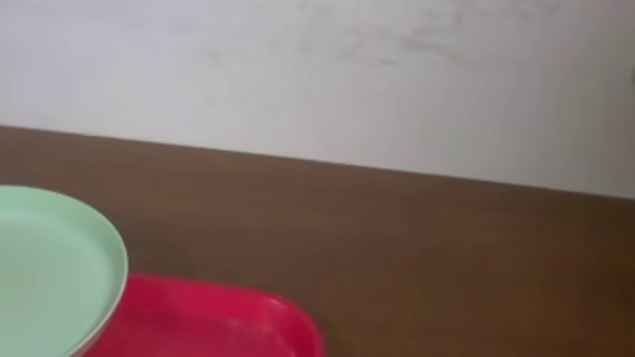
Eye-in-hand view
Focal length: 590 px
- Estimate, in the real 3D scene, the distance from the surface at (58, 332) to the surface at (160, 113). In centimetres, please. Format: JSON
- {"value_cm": 32.3}
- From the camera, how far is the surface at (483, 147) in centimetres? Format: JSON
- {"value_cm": 63.9}
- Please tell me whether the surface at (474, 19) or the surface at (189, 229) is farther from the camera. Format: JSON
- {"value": "surface at (474, 19)"}
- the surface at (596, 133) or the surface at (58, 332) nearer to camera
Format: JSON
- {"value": "surface at (58, 332)"}
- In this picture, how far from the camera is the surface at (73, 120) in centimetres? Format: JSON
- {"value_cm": 61.8}
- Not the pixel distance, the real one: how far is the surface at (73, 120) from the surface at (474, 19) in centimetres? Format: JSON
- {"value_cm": 42.0}
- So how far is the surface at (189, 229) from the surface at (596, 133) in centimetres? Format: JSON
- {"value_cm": 44.0}
